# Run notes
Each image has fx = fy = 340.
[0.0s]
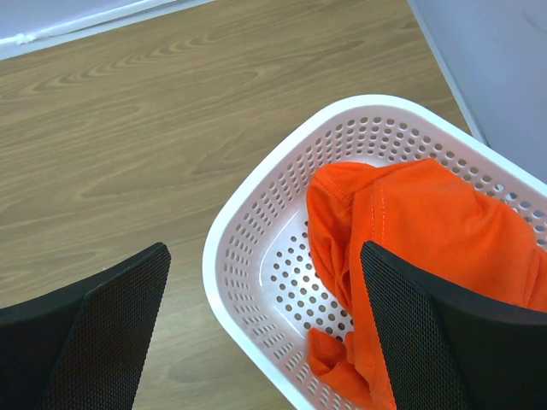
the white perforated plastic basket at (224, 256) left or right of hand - Left
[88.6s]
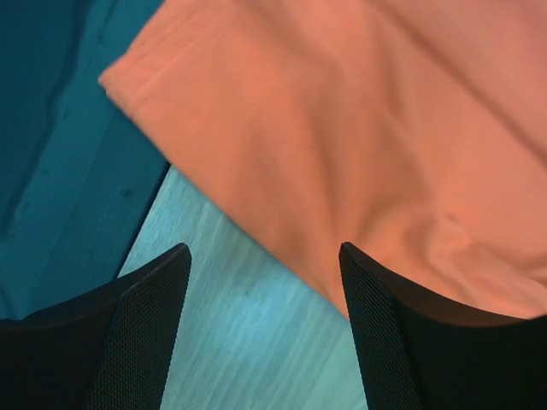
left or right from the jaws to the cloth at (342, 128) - Right
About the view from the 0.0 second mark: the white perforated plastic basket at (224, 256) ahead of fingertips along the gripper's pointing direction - 0.066 meters
